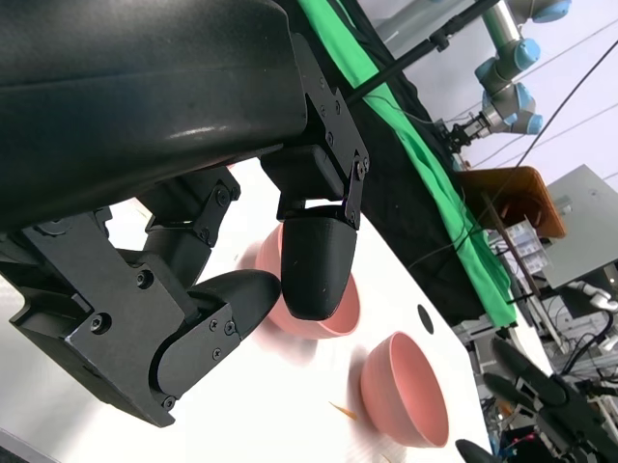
closer: the spot at pixel (581, 348) or the spot at pixel (480, 216): spot at pixel (480, 216)
the spot at pixel (491, 161) → the spot at pixel (381, 79) length (mm): 1216
viewer distance to the spot at pixel (381, 79) (mm): 752
closest to lens, the spot at pixel (464, 412) or the spot at pixel (52, 382): spot at pixel (52, 382)
the spot at pixel (491, 161)/the spot at pixel (458, 167) farther from lens: spot at pixel (491, 161)
